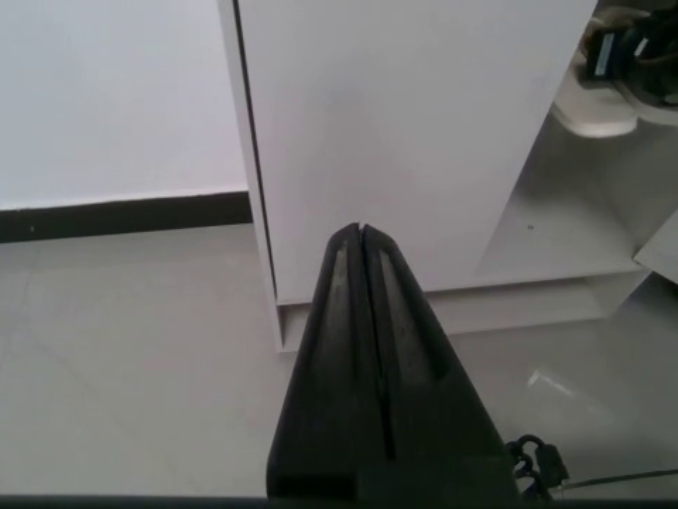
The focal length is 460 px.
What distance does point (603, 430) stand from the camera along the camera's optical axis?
0.678 m

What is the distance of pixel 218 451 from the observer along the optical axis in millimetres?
635

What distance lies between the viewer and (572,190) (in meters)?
0.729

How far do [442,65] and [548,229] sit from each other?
1.319 ft

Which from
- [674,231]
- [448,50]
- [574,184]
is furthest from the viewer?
[574,184]

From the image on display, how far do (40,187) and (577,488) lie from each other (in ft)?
3.043

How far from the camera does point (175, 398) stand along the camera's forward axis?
0.674m

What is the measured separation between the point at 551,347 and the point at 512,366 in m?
0.080

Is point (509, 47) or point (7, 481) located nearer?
point (509, 47)

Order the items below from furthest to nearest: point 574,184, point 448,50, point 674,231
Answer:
point 574,184 > point 674,231 > point 448,50

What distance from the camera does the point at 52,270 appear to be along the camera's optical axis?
0.783 metres

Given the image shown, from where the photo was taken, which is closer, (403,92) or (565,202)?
(403,92)

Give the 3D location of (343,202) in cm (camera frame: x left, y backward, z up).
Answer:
(-0.4, -47.2, 5.3)

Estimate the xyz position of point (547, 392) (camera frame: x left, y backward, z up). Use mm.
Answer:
(-317, -710, -210)

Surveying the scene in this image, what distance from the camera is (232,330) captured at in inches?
29.12

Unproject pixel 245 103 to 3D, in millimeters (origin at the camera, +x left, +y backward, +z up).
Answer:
(75, -366, 120)

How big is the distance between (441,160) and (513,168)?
81 mm

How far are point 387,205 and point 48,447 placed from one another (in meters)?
0.576

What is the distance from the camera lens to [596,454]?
0.657 meters

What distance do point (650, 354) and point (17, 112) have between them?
1038 millimetres

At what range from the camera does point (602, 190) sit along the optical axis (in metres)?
0.729

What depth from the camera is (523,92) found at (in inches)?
15.87

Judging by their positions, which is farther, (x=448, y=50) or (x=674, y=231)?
(x=674, y=231)
